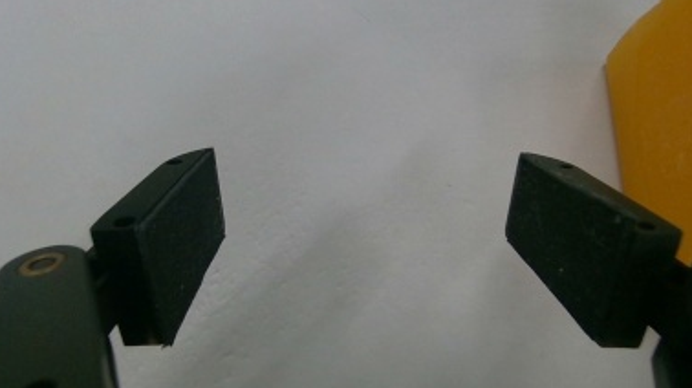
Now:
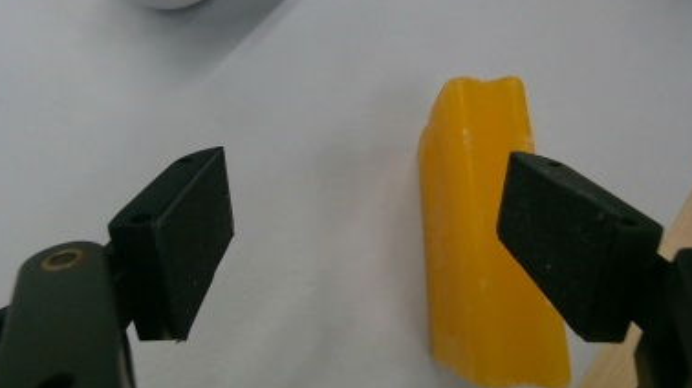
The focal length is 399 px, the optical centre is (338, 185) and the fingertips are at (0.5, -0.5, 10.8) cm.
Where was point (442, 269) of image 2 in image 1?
[680, 180]
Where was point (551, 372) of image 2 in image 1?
out of view
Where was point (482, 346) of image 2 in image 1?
out of view
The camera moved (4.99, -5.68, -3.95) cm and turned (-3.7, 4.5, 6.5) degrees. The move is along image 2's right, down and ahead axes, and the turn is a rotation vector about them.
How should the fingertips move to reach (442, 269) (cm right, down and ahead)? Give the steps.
In image 1: (680, 180)
Lens distortion: small
With the camera's turn undone = (680, 180) rotated by (3.7, -4.5, -6.5) degrees = (627, 120)
Shift in x = 627 − 442 = 185 px
Pixels from centre = 627 − 338 = 289 px
Depth = (focal length × move right − pixels from centre × move ahead) / shift = (399 × 4.99 − 289 × (-3.95)) / 185 = (1991.01 − (-1141.55)) / 185 = 3132.56 / 185 = 16.9 cm
Right of the camera = (x − centre x) × depth / focal length = (442 − 338) × 16.9 / 399 = 4.4 cm
Down from the camera = (y − centre y) × depth / focal length = (269 − 185) × 16.9 / 399 = 3.6 cm
From the fingertips = (right, down, depth) − fingertips = (4.4, 3.6, 16.9) − (0.5, -0.5, 10.8) = (3.9, 4.1, 6.1) cm
Between the fingers? no
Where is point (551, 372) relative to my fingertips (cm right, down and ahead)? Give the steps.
In image 1: out of view, so can't triangulate
Estimated depth ≈ 12.2 cm
Right of the camera = (x − centre x) × depth / focal length = (551 − 338) × 12.2 / 399 = 6.5 cm
Down from the camera = (y − centre y) × depth / focal length = (372 − 185) × 12.2 / 399 = 5.7 cm
From the fingertips = (right, down, depth) − fingertips = (6.5, 5.7, 12.2) − (0.5, -0.5, 10.8) = (6.0, 6.2, 1.4) cm
Between the fingers? no
